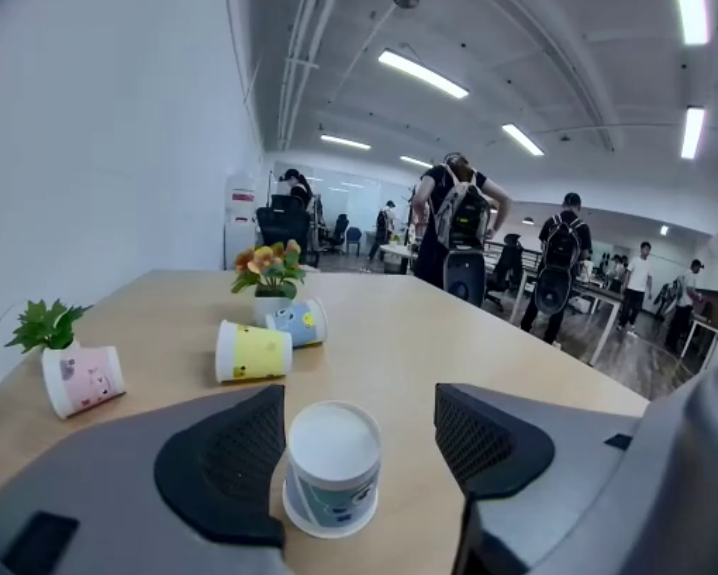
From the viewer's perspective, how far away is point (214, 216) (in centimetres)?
140.2

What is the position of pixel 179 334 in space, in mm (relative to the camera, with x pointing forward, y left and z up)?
(288, 296, -80)

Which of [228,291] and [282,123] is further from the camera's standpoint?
[282,123]

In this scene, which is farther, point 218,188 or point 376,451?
point 218,188

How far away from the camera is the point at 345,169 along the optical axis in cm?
509.6

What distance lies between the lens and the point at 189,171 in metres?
0.84

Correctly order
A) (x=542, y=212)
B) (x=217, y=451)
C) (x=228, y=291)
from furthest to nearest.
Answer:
(x=542, y=212) > (x=228, y=291) > (x=217, y=451)

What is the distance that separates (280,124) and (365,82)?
1816 millimetres

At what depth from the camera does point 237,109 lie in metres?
1.45

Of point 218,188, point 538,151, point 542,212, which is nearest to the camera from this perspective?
point 218,188

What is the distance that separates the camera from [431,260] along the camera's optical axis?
4.452 ft

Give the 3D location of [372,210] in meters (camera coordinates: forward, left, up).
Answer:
(5.407, -0.352, 2.039)

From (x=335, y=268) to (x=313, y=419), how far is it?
164.45 inches

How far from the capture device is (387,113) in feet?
13.20

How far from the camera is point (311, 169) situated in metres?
4.99

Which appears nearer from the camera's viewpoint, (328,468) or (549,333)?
(328,468)

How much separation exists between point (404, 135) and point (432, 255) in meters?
5.25

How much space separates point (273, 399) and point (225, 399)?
21 millimetres

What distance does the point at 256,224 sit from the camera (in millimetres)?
1868

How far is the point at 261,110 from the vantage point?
2805 mm

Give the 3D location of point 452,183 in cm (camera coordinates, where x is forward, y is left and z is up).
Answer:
(119.2, -59.3, 65.4)

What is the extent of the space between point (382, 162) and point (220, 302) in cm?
582.4

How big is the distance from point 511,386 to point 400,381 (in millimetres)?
177
